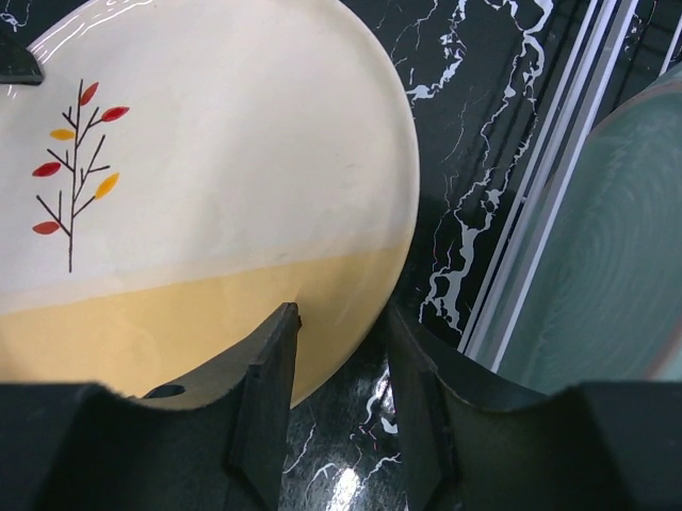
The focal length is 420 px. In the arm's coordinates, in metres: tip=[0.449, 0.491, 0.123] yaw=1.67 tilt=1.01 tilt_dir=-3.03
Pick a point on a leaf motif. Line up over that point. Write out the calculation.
Leaf motif: at (108, 185)
Where the gripper would land: (341, 314)
Gap right in the image ≈ -0.108 m
Gap up in the image ≈ 0.060 m
Image right, in the arm's axes = (cos(yaw), sin(yaw)) = (cos(1.67), sin(1.67)) = (-0.099, 0.995)
Image up, in the arm's axes = (-sin(yaw), cos(yaw)) = (-0.995, -0.099)
Move = gap right × image right + gap up × image up = -0.108 × (-0.099, 0.995) + 0.060 × (-0.995, -0.099) = (-0.049, -0.113) m
New position = tip + move = (0.449, 0.491) + (-0.049, -0.113) = (0.400, 0.378) m
Distance to move = √((-0.049)² + (-0.113)²) = 0.123 m
Lined up before the move (within 0.02 m)? 0.123 ≥ 0.02, so no
